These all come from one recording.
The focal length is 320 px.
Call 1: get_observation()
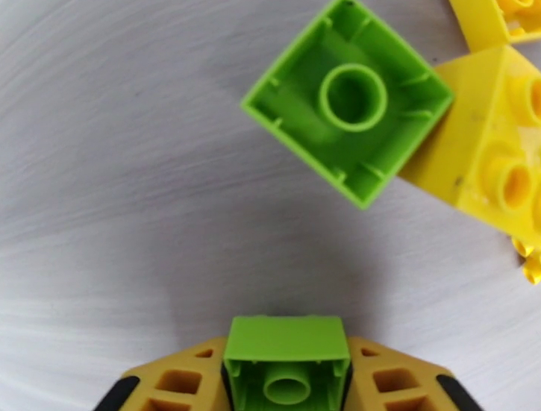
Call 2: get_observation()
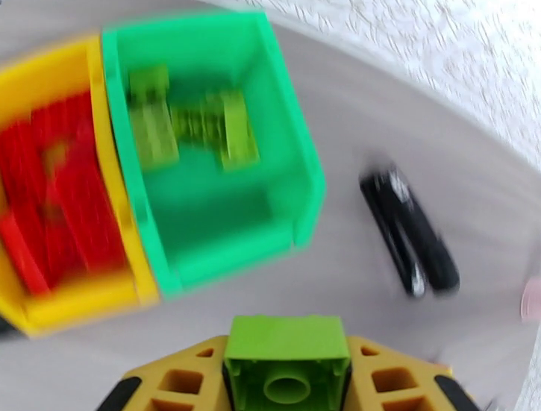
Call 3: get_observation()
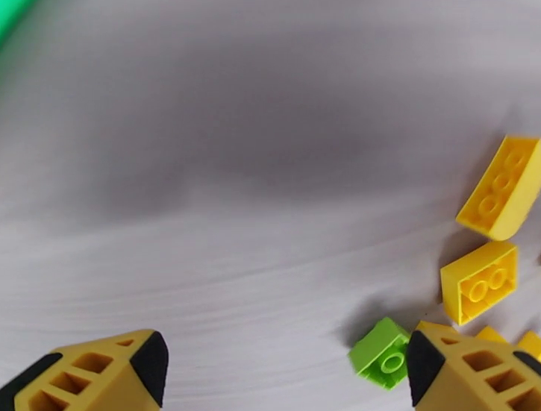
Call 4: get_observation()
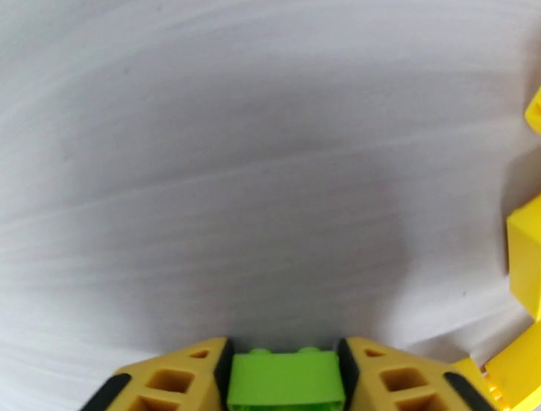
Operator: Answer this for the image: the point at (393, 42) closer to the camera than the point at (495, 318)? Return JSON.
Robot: {"answer": true}
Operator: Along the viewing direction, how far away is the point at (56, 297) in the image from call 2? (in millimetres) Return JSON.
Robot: {"answer_mm": 164}
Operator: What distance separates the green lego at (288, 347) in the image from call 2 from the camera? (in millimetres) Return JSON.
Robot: {"answer_mm": 73}
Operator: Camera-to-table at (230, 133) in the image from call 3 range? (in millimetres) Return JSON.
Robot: {"answer_mm": 136}
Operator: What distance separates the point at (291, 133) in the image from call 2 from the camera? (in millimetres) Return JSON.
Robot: {"answer_mm": 202}
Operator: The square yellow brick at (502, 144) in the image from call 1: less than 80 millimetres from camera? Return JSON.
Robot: {"answer": true}
